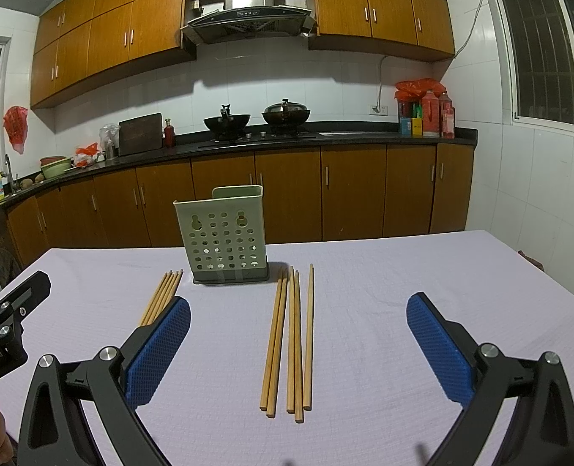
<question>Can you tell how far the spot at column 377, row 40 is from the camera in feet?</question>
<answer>4.6 feet.</answer>
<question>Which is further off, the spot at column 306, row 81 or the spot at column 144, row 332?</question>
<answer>The spot at column 306, row 81.</answer>
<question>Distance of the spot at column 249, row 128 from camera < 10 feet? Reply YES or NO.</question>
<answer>YES.</answer>
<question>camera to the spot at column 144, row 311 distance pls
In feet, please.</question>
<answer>1.1 feet.</answer>
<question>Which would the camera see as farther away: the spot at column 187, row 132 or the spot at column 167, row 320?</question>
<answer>The spot at column 187, row 132.</answer>
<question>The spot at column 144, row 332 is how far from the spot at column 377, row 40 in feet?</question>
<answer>6.6 feet.</answer>
